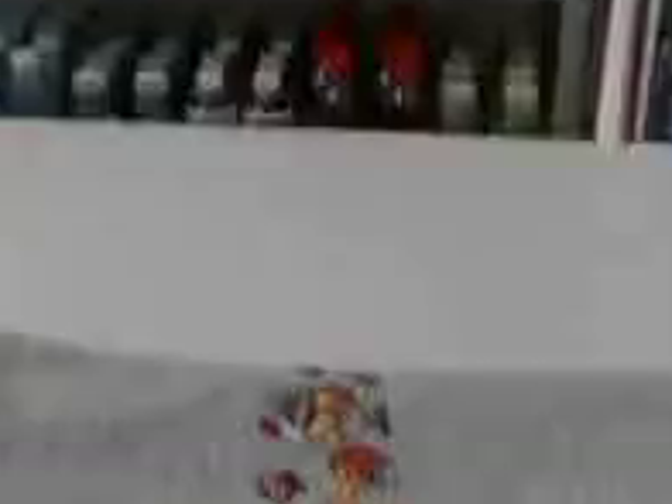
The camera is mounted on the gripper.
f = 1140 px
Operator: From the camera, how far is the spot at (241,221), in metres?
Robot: 0.456 m
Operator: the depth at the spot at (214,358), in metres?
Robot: 0.360 m
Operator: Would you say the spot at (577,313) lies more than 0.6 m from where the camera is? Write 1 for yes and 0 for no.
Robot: 0
